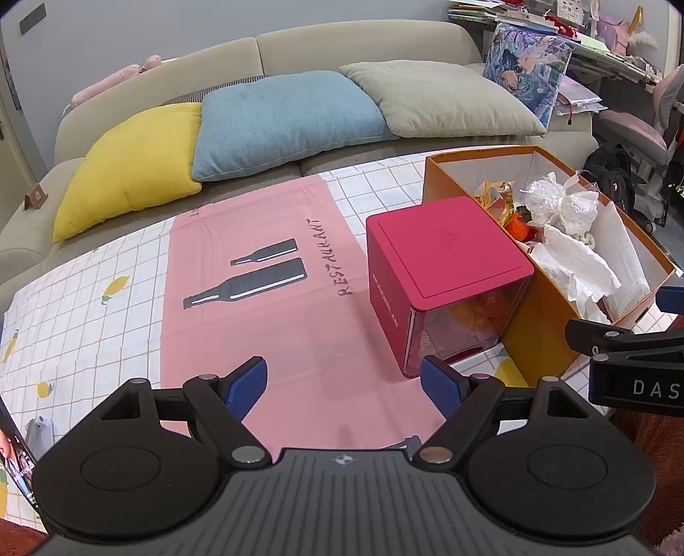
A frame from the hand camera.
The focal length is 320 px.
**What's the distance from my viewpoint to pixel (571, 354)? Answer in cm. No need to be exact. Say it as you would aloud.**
Twenty-two centimetres

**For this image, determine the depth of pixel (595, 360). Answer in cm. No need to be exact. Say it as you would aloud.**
Ten centimetres

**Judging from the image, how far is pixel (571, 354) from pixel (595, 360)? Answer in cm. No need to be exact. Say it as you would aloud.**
Sixteen centimetres

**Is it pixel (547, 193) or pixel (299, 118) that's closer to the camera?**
Pixel (547, 193)

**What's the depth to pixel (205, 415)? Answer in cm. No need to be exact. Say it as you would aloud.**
Seven centimetres

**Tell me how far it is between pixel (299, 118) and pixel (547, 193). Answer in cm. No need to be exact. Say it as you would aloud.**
Forty-eight centimetres

